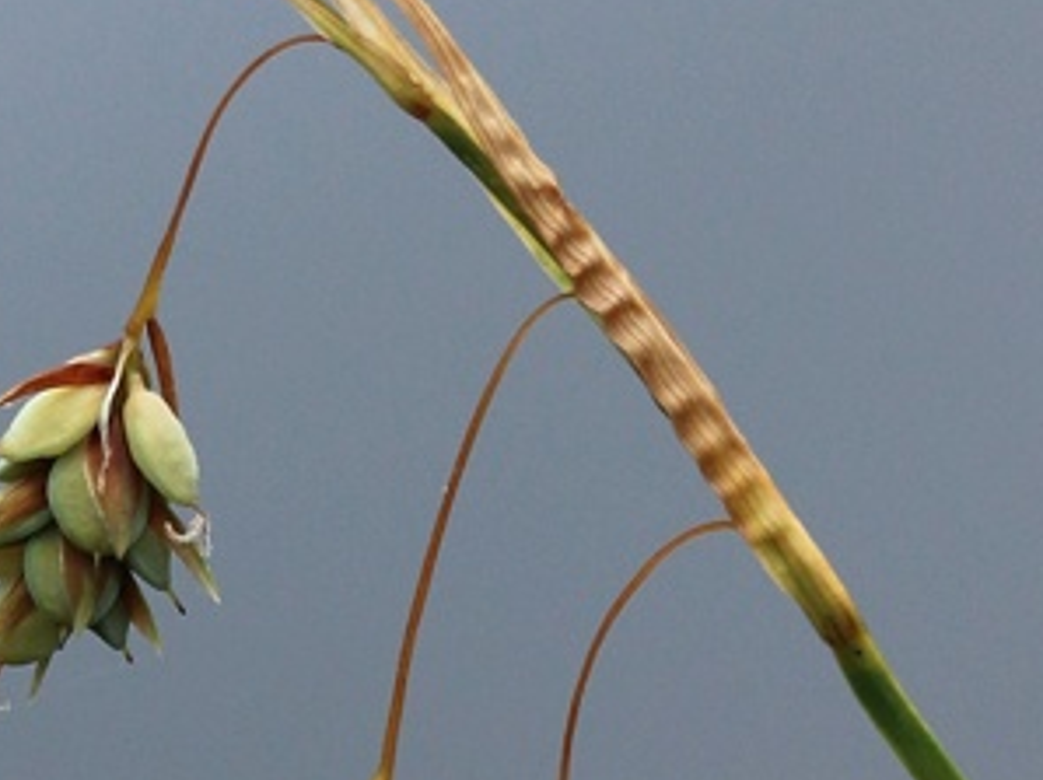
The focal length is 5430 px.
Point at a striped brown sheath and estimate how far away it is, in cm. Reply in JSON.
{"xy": [677, 393], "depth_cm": 11.8}
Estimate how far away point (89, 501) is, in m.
0.128
